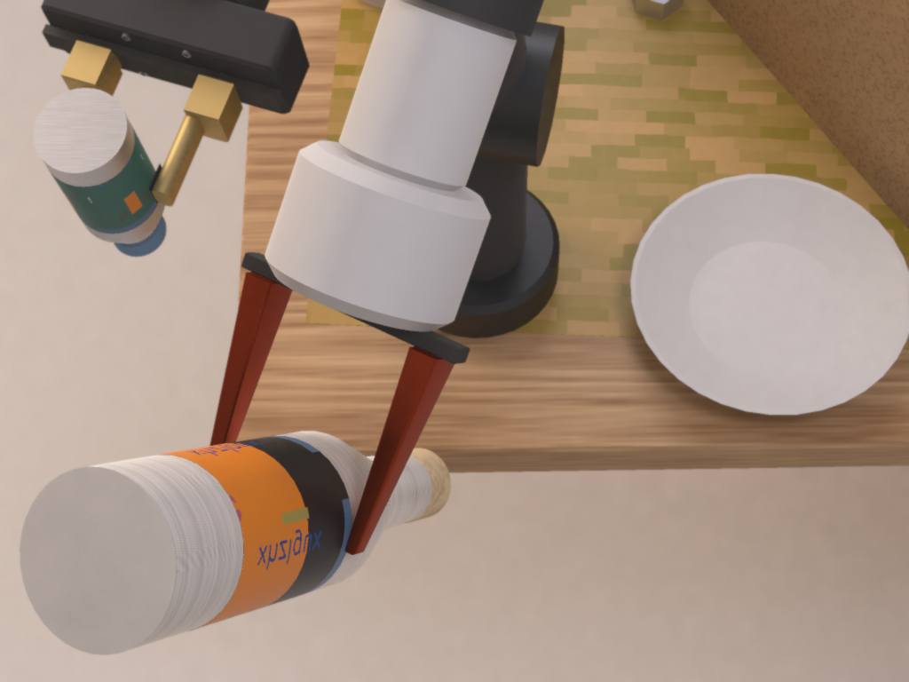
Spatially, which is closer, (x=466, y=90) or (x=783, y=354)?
(x=466, y=90)

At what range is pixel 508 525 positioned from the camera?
80.01 inches

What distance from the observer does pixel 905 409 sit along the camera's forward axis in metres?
1.11

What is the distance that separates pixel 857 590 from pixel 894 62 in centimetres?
100.1

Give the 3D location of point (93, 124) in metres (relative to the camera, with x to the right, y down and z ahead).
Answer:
(-0.173, -0.104, 0.914)

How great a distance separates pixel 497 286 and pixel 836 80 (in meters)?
0.25

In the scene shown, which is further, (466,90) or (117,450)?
(117,450)

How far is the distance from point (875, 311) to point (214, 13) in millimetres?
431

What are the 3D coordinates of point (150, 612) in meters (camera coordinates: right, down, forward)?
(-0.095, 0.085, 0.597)

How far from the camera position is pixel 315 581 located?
2.261 ft

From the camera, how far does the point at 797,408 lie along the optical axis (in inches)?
42.81

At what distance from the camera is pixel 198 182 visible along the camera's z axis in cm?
225.7

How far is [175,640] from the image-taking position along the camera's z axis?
1975 mm

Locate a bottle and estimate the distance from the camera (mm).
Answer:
(101, 169), 908 mm

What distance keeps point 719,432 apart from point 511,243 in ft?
0.53

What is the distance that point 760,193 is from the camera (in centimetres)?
116.6

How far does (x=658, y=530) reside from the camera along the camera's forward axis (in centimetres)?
202.6

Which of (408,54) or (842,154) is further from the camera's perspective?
(842,154)
